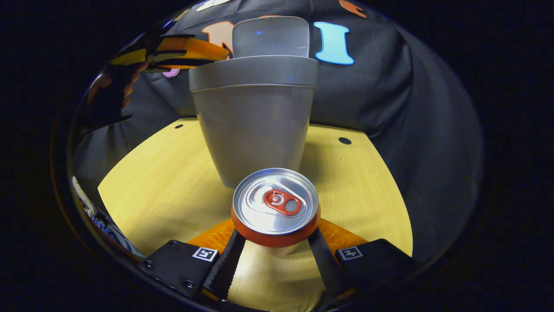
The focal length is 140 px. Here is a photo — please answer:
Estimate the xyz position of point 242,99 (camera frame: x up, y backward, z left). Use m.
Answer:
(0.086, -0.155, 0.043)

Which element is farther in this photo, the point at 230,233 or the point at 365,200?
the point at 365,200

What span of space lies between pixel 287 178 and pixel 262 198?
25 mm

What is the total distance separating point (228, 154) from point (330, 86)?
0.48 m

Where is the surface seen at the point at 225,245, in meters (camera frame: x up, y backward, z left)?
(-0.071, -0.079, 0.038)

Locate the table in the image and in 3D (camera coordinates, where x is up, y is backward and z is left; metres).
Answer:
[164, 182], at (-0.073, -0.298, 0.325)

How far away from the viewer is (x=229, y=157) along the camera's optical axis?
23.3 centimetres

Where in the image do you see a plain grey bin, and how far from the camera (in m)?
(255,125), 0.182 m

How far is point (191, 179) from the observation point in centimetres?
32.0

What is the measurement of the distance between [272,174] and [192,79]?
194mm

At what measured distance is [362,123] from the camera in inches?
20.36

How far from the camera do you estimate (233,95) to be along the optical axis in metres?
0.15

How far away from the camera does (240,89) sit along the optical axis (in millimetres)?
145

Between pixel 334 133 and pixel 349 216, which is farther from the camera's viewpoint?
pixel 334 133

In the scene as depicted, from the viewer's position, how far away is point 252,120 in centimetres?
17.6

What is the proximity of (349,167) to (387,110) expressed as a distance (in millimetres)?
411

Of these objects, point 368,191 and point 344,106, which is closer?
point 368,191

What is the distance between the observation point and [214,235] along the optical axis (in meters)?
0.09

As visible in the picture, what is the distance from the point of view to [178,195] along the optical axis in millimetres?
271
